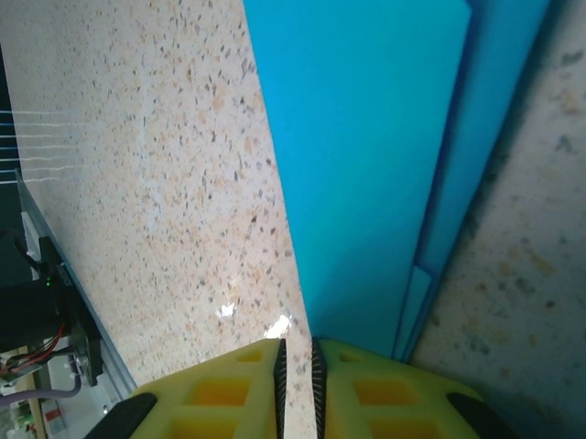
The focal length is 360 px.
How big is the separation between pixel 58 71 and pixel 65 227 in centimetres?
15.0

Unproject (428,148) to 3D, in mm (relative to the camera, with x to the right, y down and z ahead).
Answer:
(23, -13, 63)

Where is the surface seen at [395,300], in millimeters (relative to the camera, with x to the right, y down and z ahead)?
(21, 16, 74)

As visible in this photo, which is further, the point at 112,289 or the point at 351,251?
the point at 112,289

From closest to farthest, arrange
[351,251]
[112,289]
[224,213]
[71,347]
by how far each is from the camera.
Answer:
1. [351,251]
2. [224,213]
3. [112,289]
4. [71,347]

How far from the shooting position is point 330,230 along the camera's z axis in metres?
0.083

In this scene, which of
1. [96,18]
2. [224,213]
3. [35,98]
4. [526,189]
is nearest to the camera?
[526,189]

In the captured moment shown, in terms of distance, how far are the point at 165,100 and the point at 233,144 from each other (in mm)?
50

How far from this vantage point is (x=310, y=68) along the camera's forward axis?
77 mm

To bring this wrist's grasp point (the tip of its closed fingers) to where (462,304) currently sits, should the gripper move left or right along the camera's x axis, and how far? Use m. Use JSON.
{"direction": "right", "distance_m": 0.030}

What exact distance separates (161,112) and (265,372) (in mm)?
116

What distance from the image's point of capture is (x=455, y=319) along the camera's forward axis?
0.068 m

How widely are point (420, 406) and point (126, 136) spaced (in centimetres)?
17.6

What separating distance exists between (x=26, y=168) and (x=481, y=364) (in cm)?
58.4

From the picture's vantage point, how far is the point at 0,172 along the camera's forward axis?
1.819 ft

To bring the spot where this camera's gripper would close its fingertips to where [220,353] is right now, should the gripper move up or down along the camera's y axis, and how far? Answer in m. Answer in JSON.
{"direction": "down", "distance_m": 0.018}

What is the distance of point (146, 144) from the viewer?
163mm

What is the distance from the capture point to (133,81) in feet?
0.528

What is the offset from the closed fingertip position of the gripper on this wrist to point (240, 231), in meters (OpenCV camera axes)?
(-0.019, -0.032, 0.025)

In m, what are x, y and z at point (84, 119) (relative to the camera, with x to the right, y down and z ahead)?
(-0.136, -0.068, 0.231)

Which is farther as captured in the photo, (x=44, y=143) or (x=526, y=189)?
(x=44, y=143)

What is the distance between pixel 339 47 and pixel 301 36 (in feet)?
0.037

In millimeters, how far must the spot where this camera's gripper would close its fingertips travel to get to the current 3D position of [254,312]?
31

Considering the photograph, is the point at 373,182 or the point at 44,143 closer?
the point at 373,182

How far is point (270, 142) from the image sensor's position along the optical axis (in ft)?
0.324

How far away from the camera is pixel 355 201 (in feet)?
0.249

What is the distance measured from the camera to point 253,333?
0.403ft
